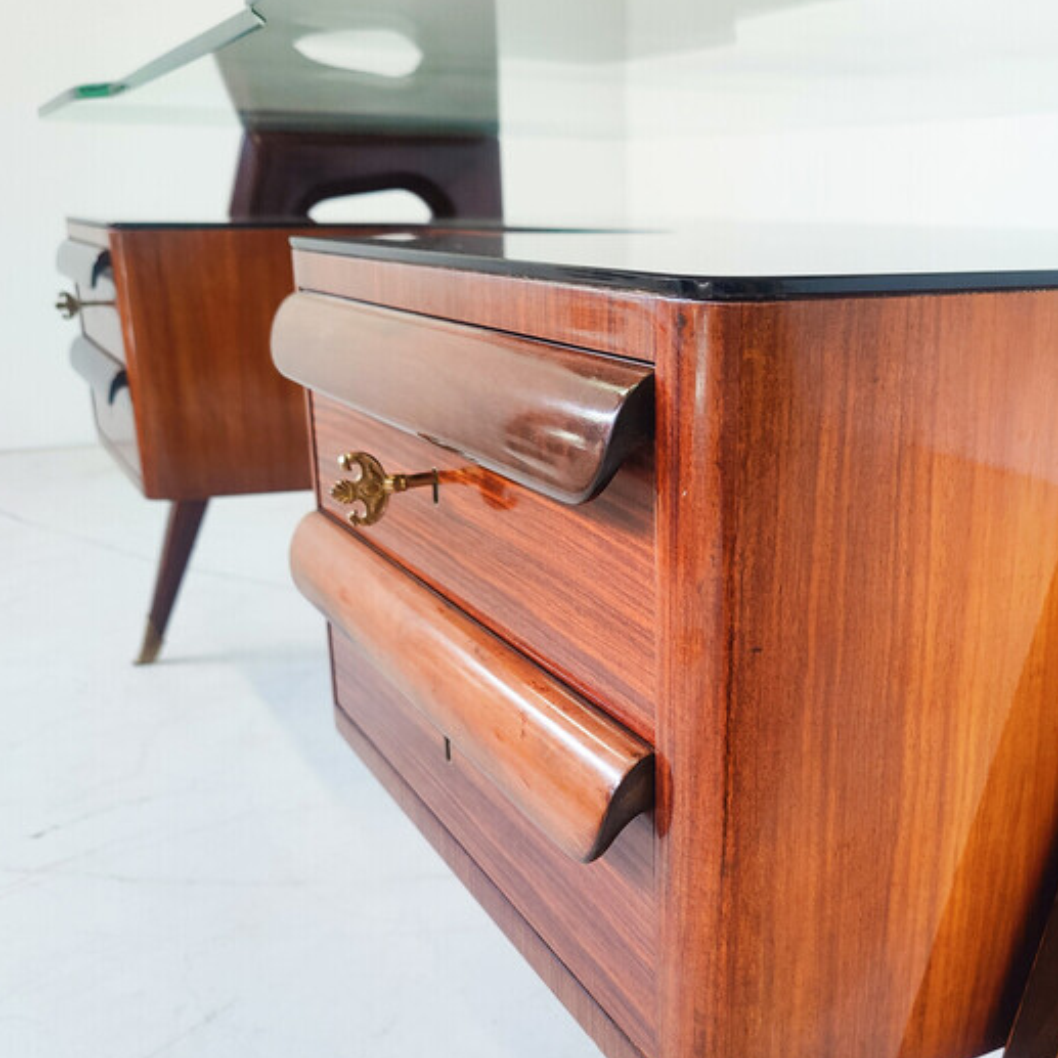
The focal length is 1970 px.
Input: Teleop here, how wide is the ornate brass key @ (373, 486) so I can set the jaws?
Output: around 0.031m
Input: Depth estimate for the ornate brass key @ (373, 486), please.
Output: around 0.907m
